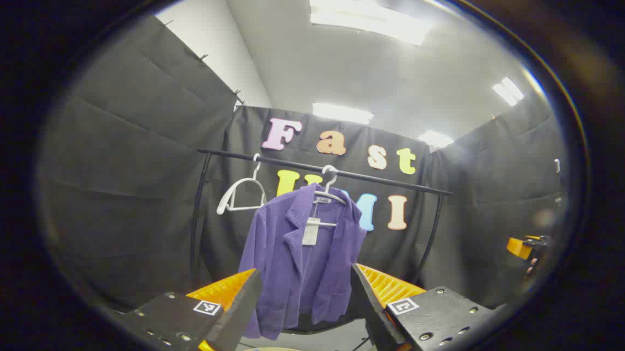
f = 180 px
Question: Pick the nearer of the spot at (382,122) and the spot at (257,61).
Answer: spot at (257,61)

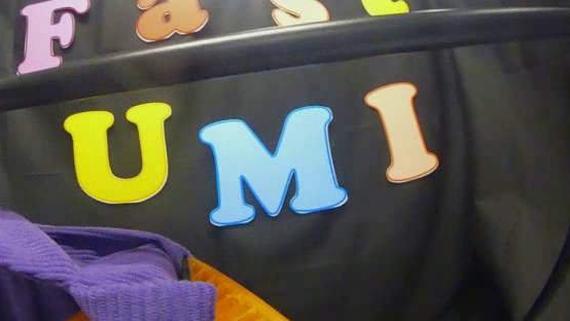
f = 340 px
Question: Pick the nearer of the spot at (127,181) and the spot at (123,307).
Answer: spot at (123,307)

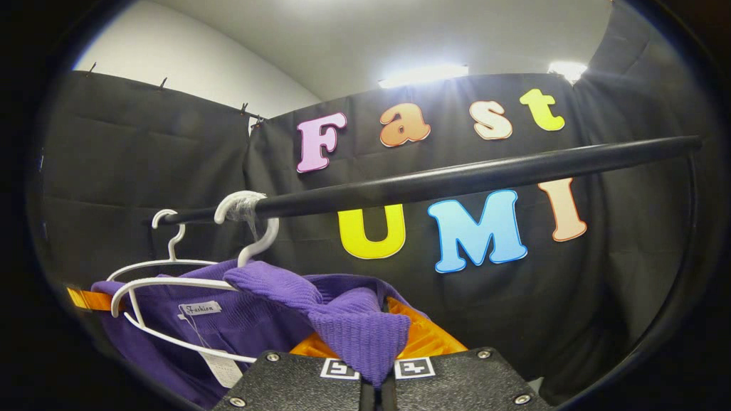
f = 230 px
Question: Pick the nearer of the spot at (434,302) and the spot at (219,234).
Answer: spot at (434,302)

